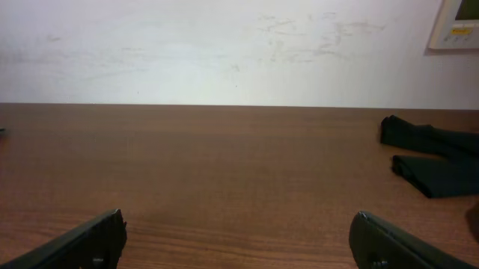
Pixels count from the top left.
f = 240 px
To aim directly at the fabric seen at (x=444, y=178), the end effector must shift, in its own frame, down.
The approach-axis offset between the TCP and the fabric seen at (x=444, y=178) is 8.9 inches.
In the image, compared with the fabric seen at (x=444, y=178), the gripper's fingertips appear lower.
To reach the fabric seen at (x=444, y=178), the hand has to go right.
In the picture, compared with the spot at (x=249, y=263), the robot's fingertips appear higher.
